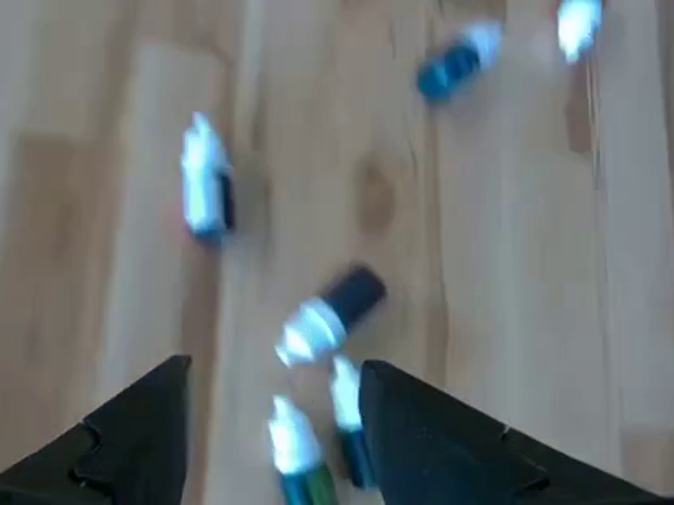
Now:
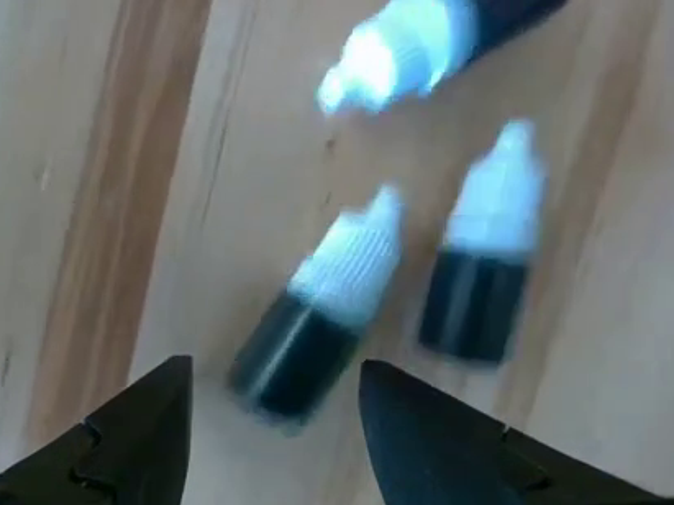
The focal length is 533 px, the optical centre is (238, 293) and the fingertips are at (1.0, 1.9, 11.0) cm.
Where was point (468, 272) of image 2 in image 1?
[357, 441]
